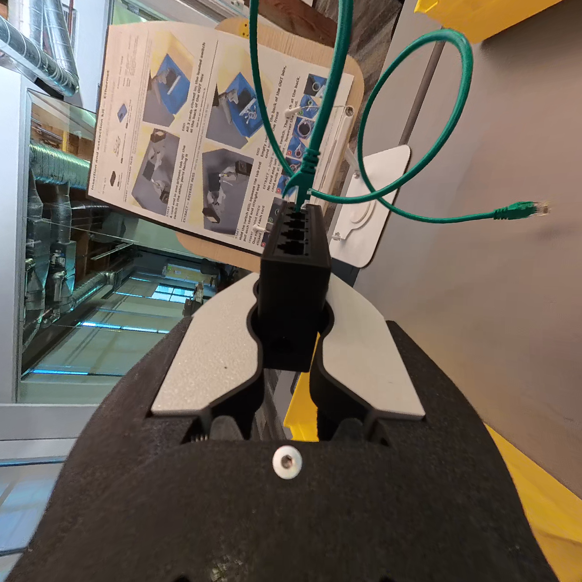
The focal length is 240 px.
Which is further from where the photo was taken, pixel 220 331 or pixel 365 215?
pixel 365 215

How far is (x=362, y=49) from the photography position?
85.11 inches

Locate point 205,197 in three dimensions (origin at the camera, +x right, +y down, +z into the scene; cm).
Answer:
(-13.7, -15.2, 39.4)

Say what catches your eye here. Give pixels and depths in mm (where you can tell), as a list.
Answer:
- laminated instruction sheet (201, 132): 375 mm
- grey table (488, 315): 267 mm
- green cord (318, 132)
- black ethernet switch (294, 271): 83 mm

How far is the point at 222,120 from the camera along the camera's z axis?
0.369 meters

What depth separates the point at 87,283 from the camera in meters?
4.647

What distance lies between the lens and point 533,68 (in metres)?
0.273

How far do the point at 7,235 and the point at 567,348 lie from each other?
127.99 inches

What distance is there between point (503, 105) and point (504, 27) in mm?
101

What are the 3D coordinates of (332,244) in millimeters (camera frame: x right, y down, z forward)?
(100, -113, 591)

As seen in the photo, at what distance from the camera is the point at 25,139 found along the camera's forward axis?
1.961m

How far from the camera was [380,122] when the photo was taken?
51.5 cm

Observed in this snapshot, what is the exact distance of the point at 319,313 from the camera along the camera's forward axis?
0.301 ft

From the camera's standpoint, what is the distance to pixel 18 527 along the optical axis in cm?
194.1

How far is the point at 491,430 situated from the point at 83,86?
446.2 cm

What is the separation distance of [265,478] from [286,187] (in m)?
0.120

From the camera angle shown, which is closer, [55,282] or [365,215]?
[365,215]
